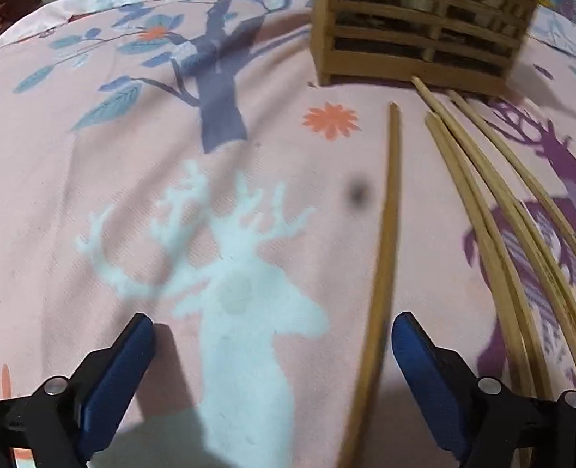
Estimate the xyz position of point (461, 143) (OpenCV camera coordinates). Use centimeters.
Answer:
(10.2, -5.2, 17.2)

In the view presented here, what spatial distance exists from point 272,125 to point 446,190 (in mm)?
95

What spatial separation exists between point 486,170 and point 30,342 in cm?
23.8

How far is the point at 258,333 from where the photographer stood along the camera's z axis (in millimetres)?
116

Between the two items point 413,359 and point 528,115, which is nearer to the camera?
point 413,359

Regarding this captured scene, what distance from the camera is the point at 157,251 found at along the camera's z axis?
128 millimetres

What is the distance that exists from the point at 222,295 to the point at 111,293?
0.147 ft

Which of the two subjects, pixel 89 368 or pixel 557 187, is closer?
pixel 89 368

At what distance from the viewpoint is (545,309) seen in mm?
125

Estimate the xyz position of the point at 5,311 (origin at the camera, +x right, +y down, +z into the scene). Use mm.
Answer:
(-125, 36, 107)

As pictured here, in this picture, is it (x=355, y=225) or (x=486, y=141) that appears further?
(x=486, y=141)

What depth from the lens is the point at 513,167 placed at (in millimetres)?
171

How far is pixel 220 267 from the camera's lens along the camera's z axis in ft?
0.417

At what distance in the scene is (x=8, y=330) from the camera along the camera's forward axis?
10.3cm

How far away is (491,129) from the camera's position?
0.183 metres

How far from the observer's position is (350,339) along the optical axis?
117 millimetres

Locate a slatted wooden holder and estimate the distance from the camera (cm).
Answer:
[420, 19], 15.6 cm

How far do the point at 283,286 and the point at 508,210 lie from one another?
0.124m
